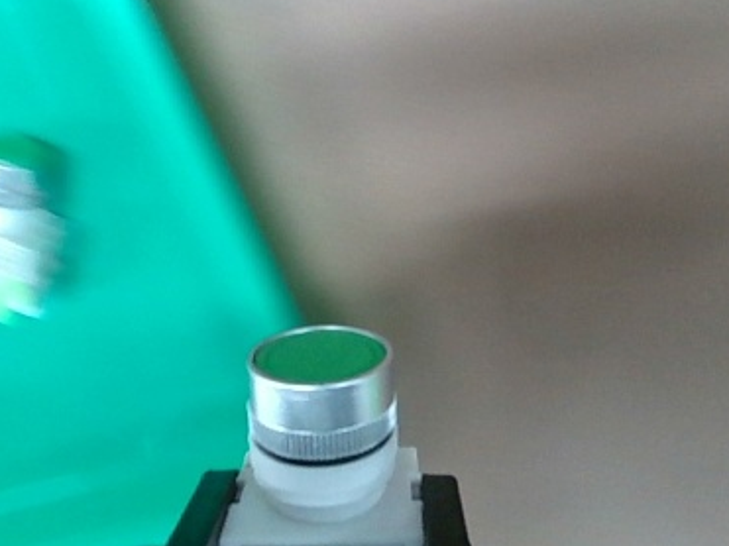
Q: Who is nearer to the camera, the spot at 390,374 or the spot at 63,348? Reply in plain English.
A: the spot at 390,374
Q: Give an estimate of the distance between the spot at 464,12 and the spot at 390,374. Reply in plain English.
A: It comes to 13.8 cm.
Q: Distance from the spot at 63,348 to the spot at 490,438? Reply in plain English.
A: My estimate is 17.6 cm.
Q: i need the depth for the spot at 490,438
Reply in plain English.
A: About 30.1 cm from the camera.
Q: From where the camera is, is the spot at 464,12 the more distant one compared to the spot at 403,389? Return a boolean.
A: false
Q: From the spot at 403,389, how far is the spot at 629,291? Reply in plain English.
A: It comes to 9.2 cm.
